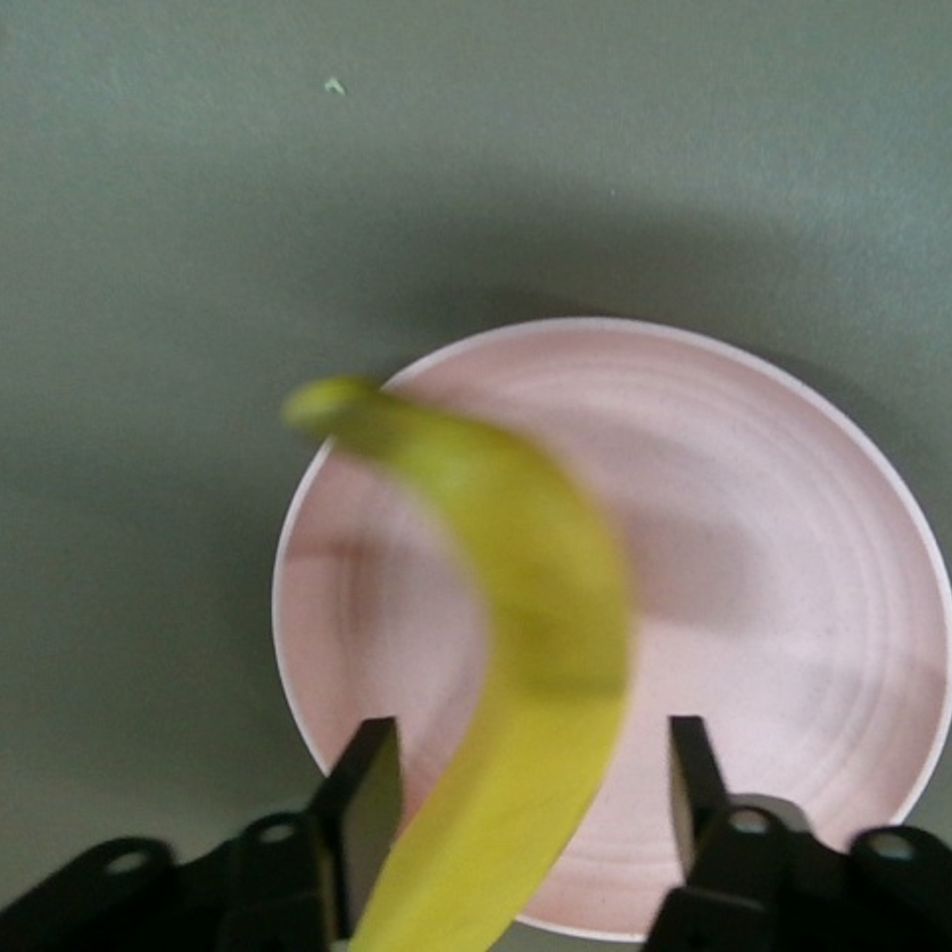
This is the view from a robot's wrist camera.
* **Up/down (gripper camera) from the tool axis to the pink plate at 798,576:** Up.
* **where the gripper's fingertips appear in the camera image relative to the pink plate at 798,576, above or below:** Below.
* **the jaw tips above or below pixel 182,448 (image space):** Below.
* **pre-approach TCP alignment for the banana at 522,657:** Left: 6mm, up: 5mm.
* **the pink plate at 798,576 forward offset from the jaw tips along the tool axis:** 55mm.
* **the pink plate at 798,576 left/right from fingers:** Right: 72mm.
